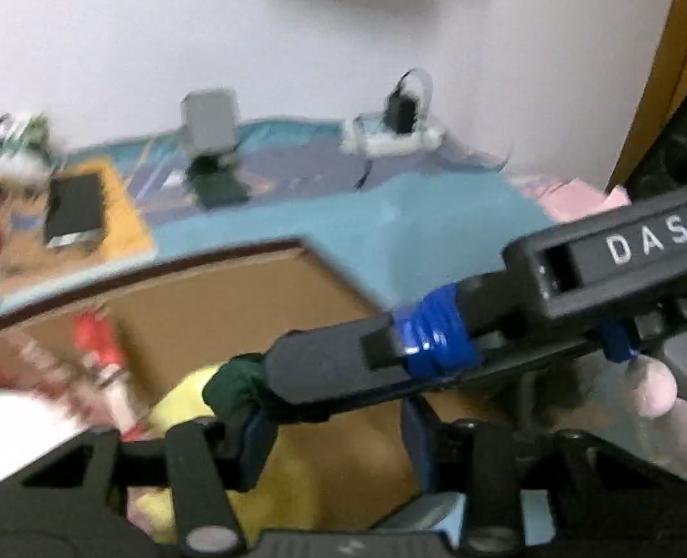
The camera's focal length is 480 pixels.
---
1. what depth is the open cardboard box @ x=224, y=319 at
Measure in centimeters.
35.2 centimeters
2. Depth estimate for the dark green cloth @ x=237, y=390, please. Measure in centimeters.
12.6 centimeters
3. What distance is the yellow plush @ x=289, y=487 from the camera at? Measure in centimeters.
26.2 centimeters
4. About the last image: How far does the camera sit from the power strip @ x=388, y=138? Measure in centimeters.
74.3 centimeters
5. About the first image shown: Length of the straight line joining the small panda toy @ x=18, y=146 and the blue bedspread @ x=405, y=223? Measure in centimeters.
50.2 centimeters
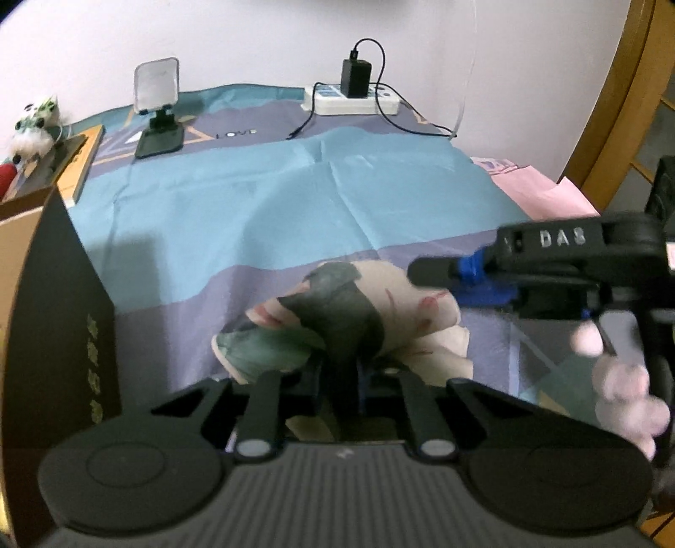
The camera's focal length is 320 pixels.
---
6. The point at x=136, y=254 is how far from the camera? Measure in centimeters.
22.6 centimeters
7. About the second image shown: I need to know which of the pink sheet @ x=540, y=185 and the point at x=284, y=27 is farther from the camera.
the pink sheet @ x=540, y=185
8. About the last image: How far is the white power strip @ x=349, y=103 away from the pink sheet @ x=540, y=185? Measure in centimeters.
48.8 centimeters
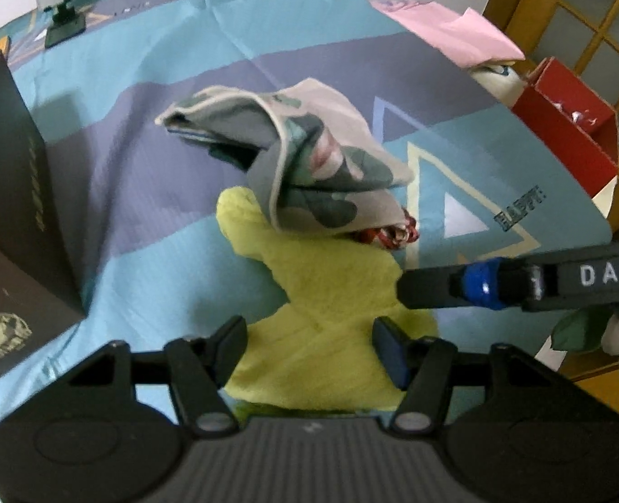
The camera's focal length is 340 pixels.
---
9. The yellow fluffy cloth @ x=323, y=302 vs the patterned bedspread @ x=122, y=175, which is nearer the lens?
the yellow fluffy cloth
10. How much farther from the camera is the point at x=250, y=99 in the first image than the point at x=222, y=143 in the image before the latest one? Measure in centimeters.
31.8 centimeters
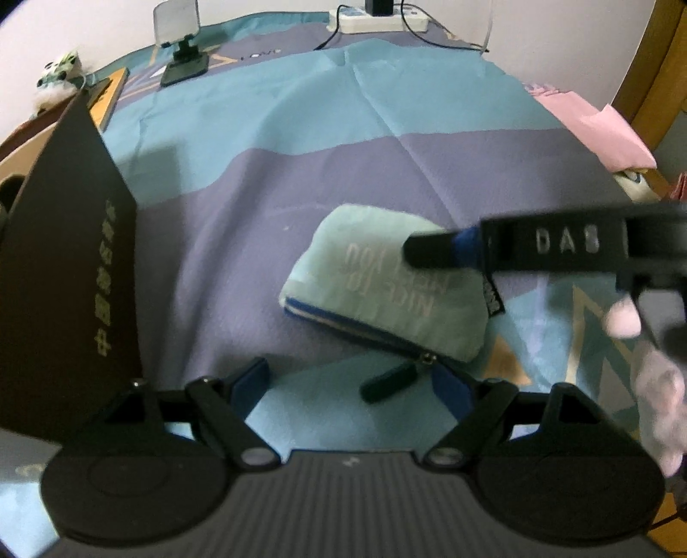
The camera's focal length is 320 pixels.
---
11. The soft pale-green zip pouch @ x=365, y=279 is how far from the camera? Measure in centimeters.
16.8 centimeters
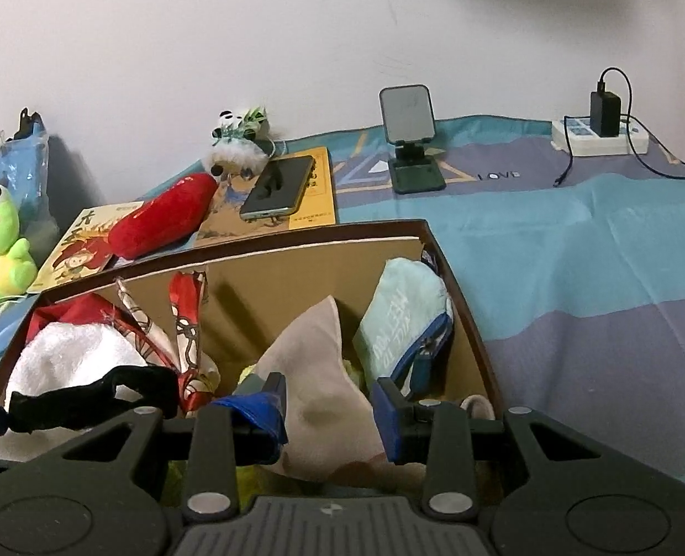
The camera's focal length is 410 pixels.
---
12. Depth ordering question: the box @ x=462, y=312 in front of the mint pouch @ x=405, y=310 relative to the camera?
yes
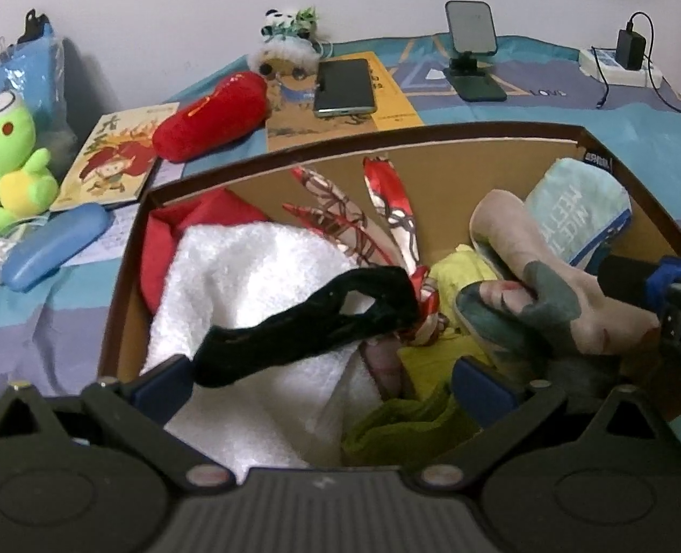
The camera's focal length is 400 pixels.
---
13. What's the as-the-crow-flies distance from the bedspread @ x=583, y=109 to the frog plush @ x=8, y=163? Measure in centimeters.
77.1 centimeters
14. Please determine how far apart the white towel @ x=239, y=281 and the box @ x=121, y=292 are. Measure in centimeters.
6.3 centimeters
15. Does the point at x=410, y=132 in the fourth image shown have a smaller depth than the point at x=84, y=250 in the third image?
no
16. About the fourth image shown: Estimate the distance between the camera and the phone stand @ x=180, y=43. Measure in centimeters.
32.8 centimeters
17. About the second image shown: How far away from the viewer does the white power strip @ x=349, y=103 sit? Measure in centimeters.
46.2 centimeters
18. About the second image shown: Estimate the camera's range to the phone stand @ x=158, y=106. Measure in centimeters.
32.3 centimeters
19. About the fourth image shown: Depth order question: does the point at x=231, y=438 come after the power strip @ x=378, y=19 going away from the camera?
no
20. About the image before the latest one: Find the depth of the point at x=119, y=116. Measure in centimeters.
60.5 centimeters
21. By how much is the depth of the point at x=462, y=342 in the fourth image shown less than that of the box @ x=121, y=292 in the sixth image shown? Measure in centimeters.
2.8 centimeters
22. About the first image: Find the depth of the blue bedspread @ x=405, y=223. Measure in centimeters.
58.2 centimeters
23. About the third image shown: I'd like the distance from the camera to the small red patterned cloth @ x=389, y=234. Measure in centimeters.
20.9 centimeters
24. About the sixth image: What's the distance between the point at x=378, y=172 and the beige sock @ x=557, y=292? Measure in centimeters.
11.7 centimeters
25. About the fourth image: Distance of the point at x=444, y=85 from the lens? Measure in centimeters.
30.5 centimeters
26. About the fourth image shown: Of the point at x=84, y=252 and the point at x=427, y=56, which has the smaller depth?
the point at x=84, y=252
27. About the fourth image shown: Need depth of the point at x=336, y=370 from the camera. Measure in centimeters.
15.5 centimeters
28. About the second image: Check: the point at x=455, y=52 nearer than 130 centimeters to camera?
yes
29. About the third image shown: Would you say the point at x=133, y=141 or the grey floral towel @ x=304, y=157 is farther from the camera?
the point at x=133, y=141
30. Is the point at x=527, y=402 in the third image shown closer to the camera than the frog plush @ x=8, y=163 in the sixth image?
yes
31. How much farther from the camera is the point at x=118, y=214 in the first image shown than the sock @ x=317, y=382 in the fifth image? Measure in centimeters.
30.6 centimeters
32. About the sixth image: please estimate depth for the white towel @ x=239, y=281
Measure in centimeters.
19.8 centimeters
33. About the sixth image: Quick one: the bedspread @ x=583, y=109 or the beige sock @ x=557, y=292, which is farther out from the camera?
the bedspread
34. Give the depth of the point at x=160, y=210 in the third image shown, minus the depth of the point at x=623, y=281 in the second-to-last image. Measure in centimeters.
-12.0 centimeters
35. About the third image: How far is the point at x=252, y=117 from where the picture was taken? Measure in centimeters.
18.5 centimeters
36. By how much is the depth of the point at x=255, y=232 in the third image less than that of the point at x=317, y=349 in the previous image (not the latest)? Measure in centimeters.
4.7 centimeters
